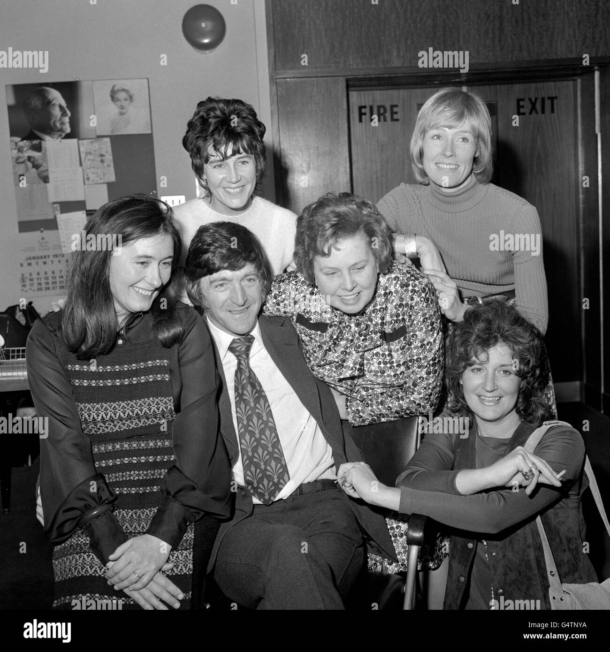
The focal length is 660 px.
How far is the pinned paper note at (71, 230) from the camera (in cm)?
466.8
